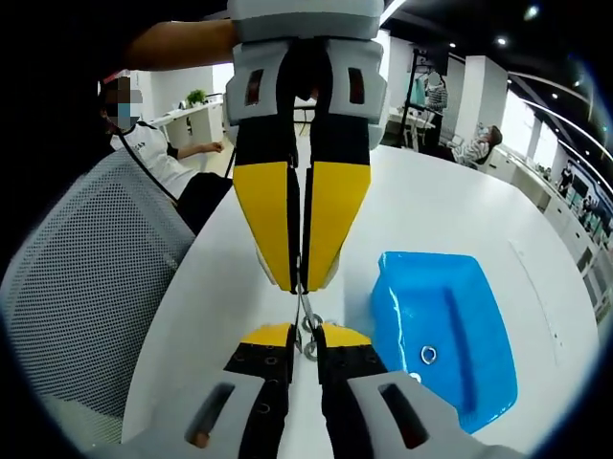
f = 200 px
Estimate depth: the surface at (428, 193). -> In this image, the depth of the surface at (428, 193) is roughly 14.7 inches.
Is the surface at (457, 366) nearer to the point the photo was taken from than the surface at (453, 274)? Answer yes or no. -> yes
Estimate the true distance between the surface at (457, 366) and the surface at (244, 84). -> The distance from the surface at (457, 366) to the surface at (244, 84) is 10.6 inches.
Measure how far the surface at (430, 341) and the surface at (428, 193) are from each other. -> The distance from the surface at (430, 341) to the surface at (428, 193) is 12.8 inches.
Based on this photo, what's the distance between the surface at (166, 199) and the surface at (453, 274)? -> The surface at (453, 274) lies at a distance from the surface at (166, 199) of about 14.1 inches.
